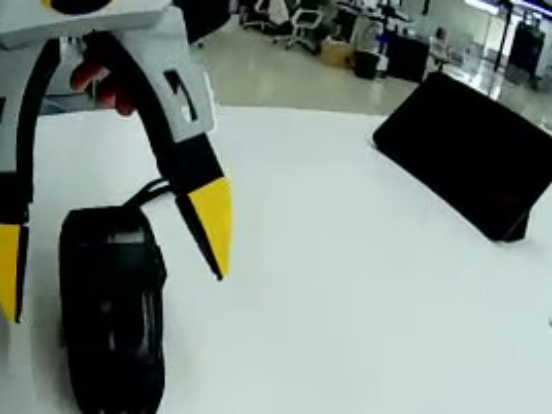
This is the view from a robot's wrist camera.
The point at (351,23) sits 4683 mm from the camera.
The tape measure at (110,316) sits 161 mm from the camera.
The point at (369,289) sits 317 mm from the camera.
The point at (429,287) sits 338 mm from the camera.
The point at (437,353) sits 276 mm from the camera.
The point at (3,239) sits 159 mm from the camera.
